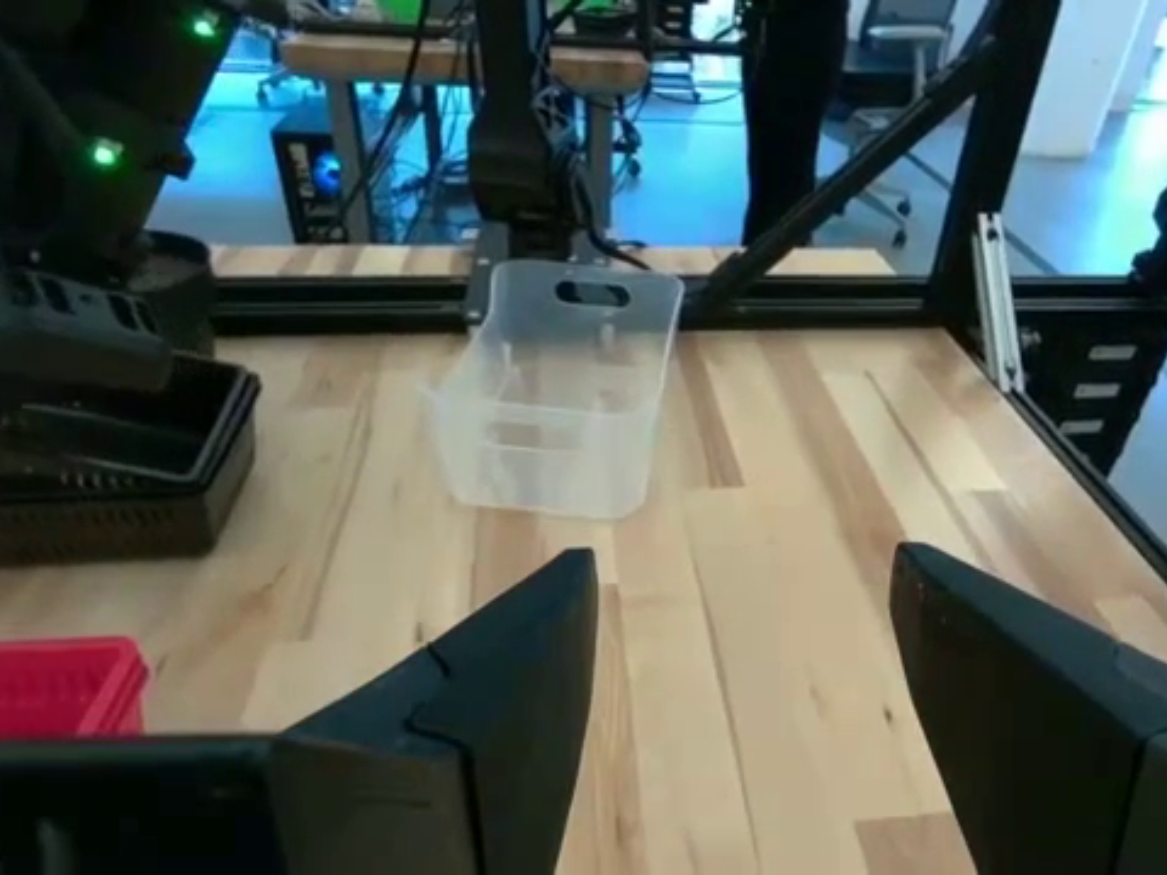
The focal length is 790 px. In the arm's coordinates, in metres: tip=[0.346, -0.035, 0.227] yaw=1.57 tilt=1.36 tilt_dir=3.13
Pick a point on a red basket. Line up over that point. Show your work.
Red basket: at (18, 689)
Going straight down, the gripper lands: below the image
Offset right in the image ≈ -0.250 m
Offset up in the image ≈ 0.119 m
Image right, in the arm's axes = (cos(yaw), sin(yaw)) = (cos(1.57), sin(1.57)) = (0.001, 1.000)
Image up, in the arm's axes = (-sin(yaw), cos(yaw)) = (-1.000, 0.001)
Move = offset right · image right + offset up · image up = -0.250 · (0.001, 1.000) + 0.119 · (-1.000, 0.001) = (-0.119, -0.250) m
Target = tip + move = (0.346, -0.035) + (-0.119, -0.250) = (0.227, -0.285) m
Distance to move = √((-0.119)² + (-0.250)²) = 0.277 m
Already lined up (within 0.02 m)? 0.277 ≥ 0.02, so no
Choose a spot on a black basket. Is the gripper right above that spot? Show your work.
Black basket: at (98, 477)
Going straight down, the gripper lands: below the image
Offset right in the image ≈ -0.297 m
Offset up in the image ≈ 0.247 m
Image right, in the arm's axes = (cos(yaw), sin(yaw)) = (cos(1.57), sin(1.57)) = (0.001, 1.000)
Image up, in the arm's axes = (-sin(yaw), cos(yaw)) = (-1.000, 0.001)
Move = offset right · image right + offset up · image up = -0.297 · (0.001, 1.000) + 0.247 · (-1.000, 0.001) = (-0.247, -0.297) m
Target = tip + move = (0.346, -0.035) + (-0.247, -0.297) = (0.099, -0.332) m
Distance to move = √((-0.247)² + (-0.297)²) = 0.386 m
Lined up (within 0.02 m)? 0.386 ≥ 0.02, so no
